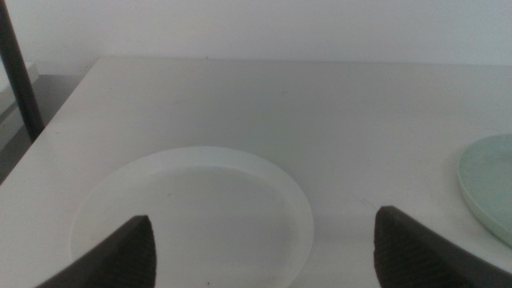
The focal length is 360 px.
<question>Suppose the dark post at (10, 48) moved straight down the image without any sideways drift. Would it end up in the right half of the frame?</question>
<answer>no</answer>
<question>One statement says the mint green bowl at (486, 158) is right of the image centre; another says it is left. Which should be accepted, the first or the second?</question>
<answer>the first</answer>
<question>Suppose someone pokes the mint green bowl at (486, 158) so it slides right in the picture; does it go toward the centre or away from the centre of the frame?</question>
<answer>away from the centre</answer>
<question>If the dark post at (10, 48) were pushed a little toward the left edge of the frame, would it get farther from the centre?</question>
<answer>yes</answer>
